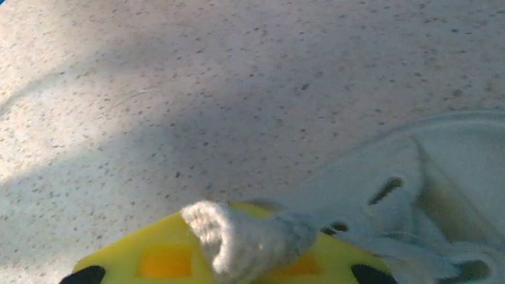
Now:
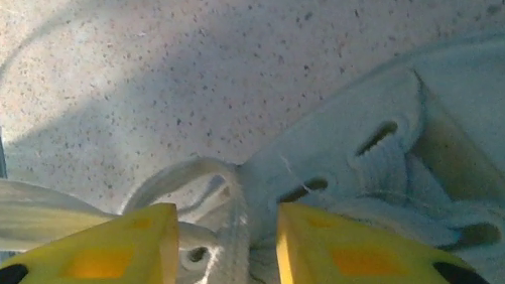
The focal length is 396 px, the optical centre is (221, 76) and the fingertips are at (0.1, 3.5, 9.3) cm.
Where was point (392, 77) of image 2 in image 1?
[394, 141]
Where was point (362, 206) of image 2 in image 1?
[382, 245]
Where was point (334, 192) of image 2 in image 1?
[356, 233]
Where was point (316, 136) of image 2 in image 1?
[332, 187]
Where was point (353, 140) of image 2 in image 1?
[365, 191]
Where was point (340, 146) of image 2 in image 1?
[354, 196]
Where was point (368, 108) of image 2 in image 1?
[376, 166]
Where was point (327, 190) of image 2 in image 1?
[349, 231]
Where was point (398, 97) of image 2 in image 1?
[401, 158]
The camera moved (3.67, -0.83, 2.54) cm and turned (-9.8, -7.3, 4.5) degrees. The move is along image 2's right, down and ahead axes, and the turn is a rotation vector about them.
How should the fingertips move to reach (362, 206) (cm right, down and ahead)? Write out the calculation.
Match in image 1: (382, 245)
Lens distortion: small
With the camera's turn undone = (382, 245) rotated by (9.8, 7.3, -4.5) degrees = (444, 163)
Disparity in x = 444 - 362 = 82 px
Pixels from centre = 444 - 221 = 223 px
Depth = (focal length · move right - pixels from centre · move ahead) / disparity = (396 · 3.67 - 223 · 2.54) / 82 = (1453.32 - 566.42) / 82 = 886.9 / 82 = 10.8 cm
Right of the camera = (x - centre x) · depth / focal length = (362 - 221) · 10.8 / 396 = 3.8 cm
Down from the camera = (y - centre y) · depth / focal length = (206 - 76) · 10.8 / 396 = 3.5 cm
Offset = (right, down, depth) - fingertips = (3.8, 3.5, 10.8) - (0.1, 3.5, 9.3) = (3.7, 0.0, 1.5) cm
Would the fingertips close on that exact spot? maybe
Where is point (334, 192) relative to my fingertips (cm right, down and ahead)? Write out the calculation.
Match in image 1: (356, 233)
Lens distortion: small
With the camera's turn undone = (356, 233) rotated by (9.8, 7.3, -4.5) degrees = (416, 152)
Disparity in x = 416 - 334 = 82 px
Pixels from centre = 416 - 221 = 195 px
Depth = (focal length · move right - pixels from centre · move ahead) / disparity = (396 · 3.67 - 195 · 2.54) / 82 = (1453.32 - 495.3) / 82 = 958.02 / 82 = 11.7 cm
Right of the camera = (x - centre x) · depth / focal length = (334 - 221) · 11.7 / 396 = 3.3 cm
Down from the camera = (y - centre y) · depth / focal length = (192 - 76) · 11.7 / 396 = 3.4 cm
Offset = (right, down, depth) - fingertips = (3.3, 3.4, 11.7) - (0.1, 3.5, 9.3) = (3.2, -0.1, 2.4) cm
Would the fingertips close on that exact spot? no
